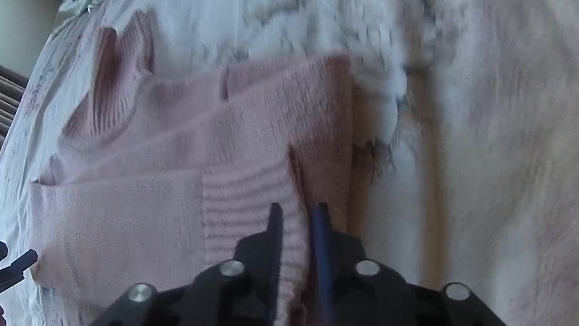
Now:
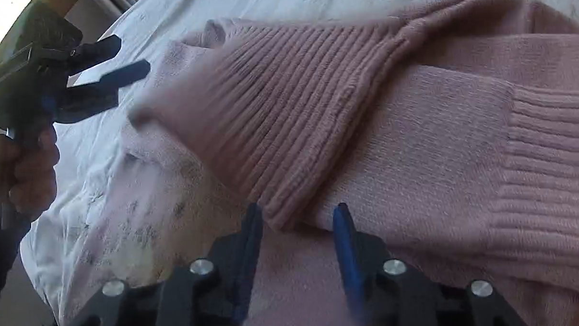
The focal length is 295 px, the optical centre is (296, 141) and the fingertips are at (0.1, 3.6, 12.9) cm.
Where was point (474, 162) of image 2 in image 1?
[185, 251]
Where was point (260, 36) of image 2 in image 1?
[83, 162]
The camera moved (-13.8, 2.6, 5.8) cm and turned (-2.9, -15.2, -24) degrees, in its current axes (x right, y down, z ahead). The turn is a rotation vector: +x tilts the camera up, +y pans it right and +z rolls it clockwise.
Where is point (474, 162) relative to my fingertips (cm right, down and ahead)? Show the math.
Same point in image 1: (185, 251)
Lens distortion: too large to triangulate
Depth ≈ 13.3 cm
Right of the camera ≈ 9.2 cm
Down from the camera ≈ 1.1 cm
Offset = (right, down, depth) − fingertips = (9.2, 1.1, 13.3) − (0.1, 3.6, 12.9) = (9.1, -2.5, 0.4) cm
Would the fingertips close on that exact spot? no
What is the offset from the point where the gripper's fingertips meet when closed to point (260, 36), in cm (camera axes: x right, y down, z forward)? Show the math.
Same point in image 1: (83, 162)
Lens distortion: too large to triangulate
Depth ≈ 25.4 cm
Right of the camera ≈ -3.3 cm
Down from the camera ≈ -9.5 cm
Offset = (right, down, depth) − fingertips = (-3.3, -9.5, 25.4) − (0.1, 3.6, 12.9) = (-3.4, -13.1, 12.5) cm
Would the fingertips close on that exact spot? no
